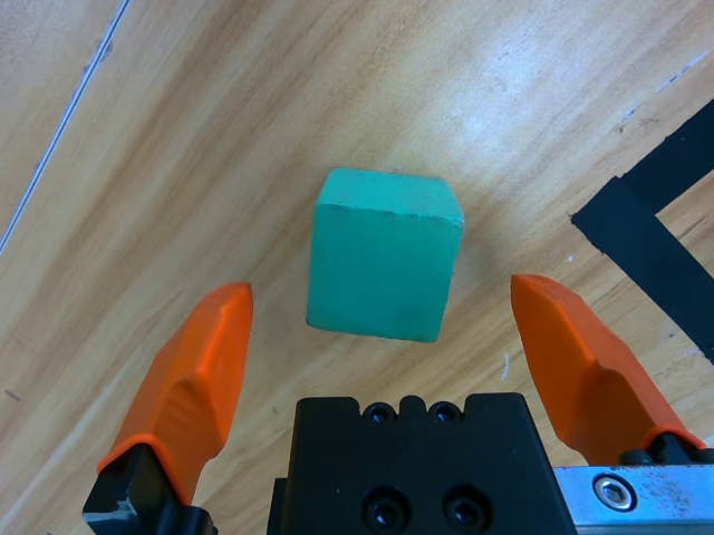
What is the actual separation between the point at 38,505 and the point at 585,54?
1.127ft

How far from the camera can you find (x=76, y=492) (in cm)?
24.3

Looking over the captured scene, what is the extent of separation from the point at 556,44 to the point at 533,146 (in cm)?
3.1

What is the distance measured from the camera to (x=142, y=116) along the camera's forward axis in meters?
0.148

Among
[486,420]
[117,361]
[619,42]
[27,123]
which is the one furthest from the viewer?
[117,361]

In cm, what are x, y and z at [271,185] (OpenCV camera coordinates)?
(-3.0, -3.0, 15.6)

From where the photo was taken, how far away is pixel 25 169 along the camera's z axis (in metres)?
0.160

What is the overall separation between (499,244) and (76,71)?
0.156 m

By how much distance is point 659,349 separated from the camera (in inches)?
6.97

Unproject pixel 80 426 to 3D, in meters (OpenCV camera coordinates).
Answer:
(-0.138, 0.078, 0.219)

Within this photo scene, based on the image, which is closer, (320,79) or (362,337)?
(320,79)

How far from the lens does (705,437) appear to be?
196 mm

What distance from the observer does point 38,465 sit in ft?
0.769

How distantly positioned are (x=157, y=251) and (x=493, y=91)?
13.5 centimetres

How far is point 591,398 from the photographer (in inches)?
3.89

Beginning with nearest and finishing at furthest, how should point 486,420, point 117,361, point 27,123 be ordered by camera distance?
point 486,420, point 27,123, point 117,361

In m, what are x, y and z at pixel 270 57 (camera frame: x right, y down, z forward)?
(-0.027, -0.067, 0.138)

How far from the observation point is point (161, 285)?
0.178 metres

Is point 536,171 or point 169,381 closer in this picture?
point 169,381

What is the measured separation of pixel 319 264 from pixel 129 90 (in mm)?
90

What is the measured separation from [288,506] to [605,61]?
14.7cm

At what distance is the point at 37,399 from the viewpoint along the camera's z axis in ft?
0.698
